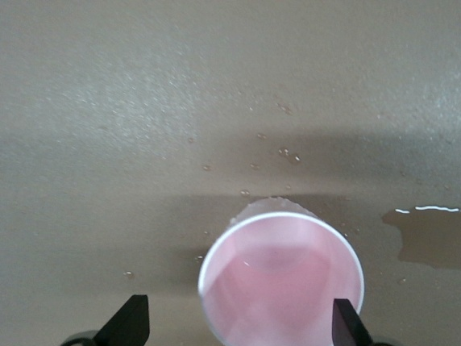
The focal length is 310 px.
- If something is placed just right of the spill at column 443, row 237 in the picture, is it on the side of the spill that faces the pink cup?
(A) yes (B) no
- (B) no
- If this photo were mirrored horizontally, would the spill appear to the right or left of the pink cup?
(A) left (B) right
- (A) left
